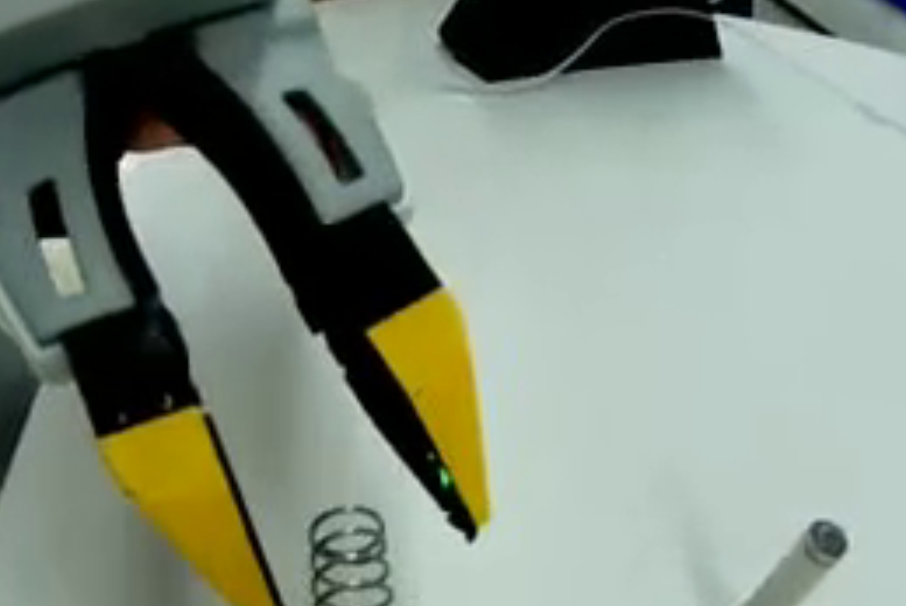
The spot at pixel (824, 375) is zero millimetres above the tabletop.
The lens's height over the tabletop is one hundred eighty-six millimetres.
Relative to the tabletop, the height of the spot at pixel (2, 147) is one hundred twenty millimetres.
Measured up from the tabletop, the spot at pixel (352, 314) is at ninety-one millimetres.
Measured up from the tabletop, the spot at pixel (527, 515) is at zero millimetres.
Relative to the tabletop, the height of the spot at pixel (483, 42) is twenty-one millimetres.
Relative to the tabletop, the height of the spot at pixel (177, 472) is eighty millimetres.
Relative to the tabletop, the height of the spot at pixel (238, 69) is one hundred twenty-three millimetres.
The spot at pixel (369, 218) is one hundred millimetres above the tabletop.
